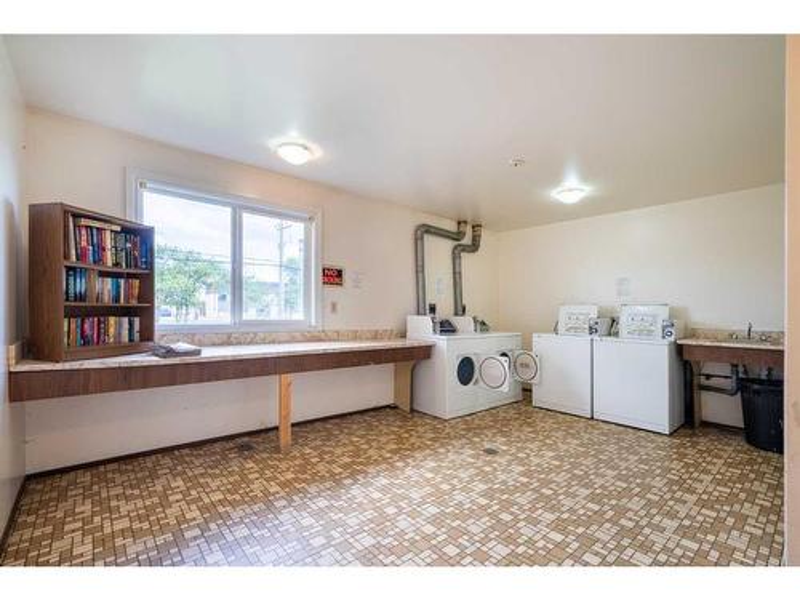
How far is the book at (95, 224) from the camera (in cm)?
244.3
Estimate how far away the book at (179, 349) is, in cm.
253.5
